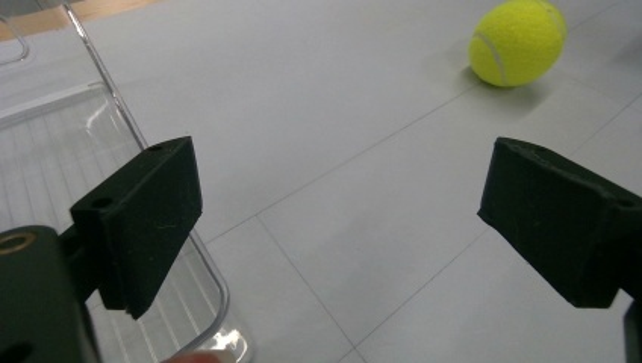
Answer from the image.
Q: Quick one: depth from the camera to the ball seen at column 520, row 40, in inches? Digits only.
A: 9.4
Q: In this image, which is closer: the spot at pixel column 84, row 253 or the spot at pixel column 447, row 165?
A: spot at pixel column 84, row 253
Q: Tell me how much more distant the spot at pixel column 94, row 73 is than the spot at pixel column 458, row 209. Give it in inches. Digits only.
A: 2.8
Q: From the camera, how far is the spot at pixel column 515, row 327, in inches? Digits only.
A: 6.4
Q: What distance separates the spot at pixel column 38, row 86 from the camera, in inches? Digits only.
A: 10.4
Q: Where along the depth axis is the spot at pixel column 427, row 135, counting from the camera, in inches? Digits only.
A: 9.7
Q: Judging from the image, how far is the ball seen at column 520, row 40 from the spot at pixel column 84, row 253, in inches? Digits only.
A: 11.2
